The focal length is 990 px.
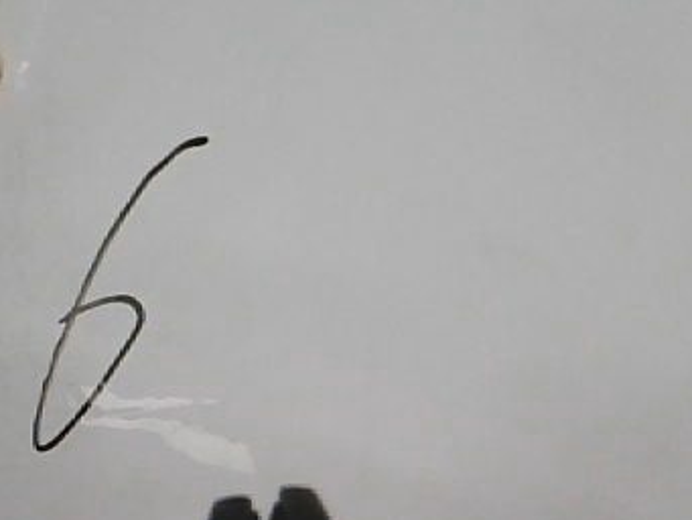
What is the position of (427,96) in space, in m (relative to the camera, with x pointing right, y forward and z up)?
(0.024, 0.301, 0.048)

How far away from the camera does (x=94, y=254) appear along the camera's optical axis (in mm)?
330

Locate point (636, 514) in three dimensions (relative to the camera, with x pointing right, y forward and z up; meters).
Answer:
(0.070, 0.245, -0.062)

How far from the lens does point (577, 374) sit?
26.0 centimetres

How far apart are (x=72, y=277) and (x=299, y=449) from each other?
107 mm

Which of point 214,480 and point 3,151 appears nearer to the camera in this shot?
point 214,480

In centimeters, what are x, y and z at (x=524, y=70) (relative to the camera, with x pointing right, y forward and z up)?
(5.0, 29.1, 5.4)

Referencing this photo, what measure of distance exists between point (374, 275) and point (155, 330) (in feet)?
0.24

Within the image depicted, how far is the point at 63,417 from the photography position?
315 millimetres

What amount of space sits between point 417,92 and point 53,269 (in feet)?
0.45

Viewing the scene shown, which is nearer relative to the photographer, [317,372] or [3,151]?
[317,372]

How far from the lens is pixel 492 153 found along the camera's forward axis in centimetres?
28.7

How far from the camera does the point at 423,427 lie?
27.1 cm

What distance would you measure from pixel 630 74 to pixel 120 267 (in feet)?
0.54

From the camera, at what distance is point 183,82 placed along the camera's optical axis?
338 mm

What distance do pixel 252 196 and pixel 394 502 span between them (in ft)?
0.34

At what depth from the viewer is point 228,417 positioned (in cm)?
29.0

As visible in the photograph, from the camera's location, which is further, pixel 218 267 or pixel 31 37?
pixel 31 37

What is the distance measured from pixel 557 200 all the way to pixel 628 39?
0.157ft

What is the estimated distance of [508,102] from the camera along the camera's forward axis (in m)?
0.29

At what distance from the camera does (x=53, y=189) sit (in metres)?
0.35
